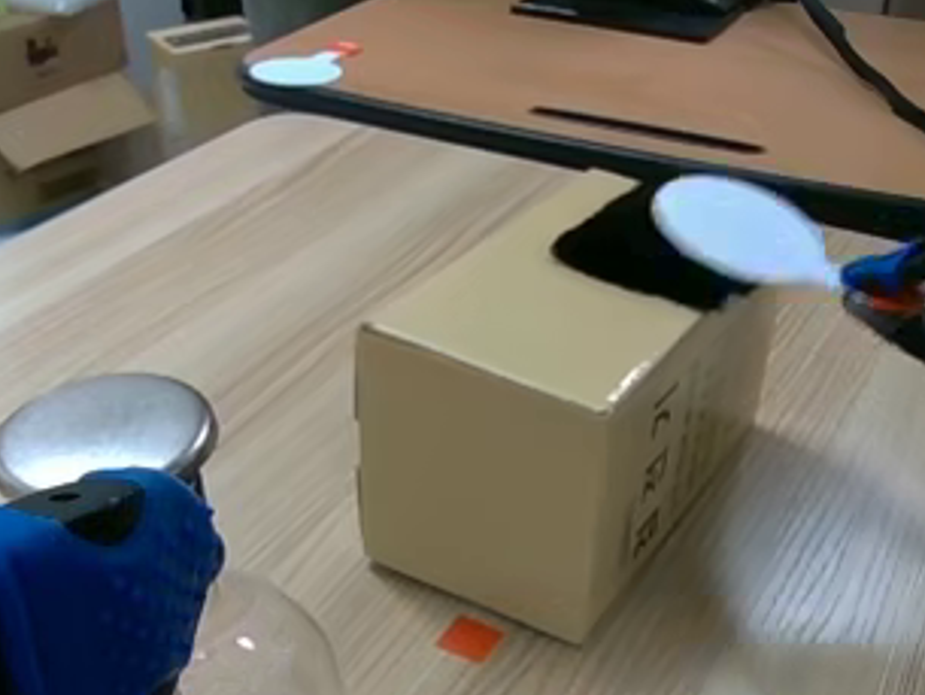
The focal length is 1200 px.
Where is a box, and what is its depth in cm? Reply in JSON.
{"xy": [544, 411], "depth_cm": 39.0}
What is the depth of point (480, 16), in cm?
107.3
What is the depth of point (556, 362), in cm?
39.9
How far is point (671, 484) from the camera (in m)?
0.47
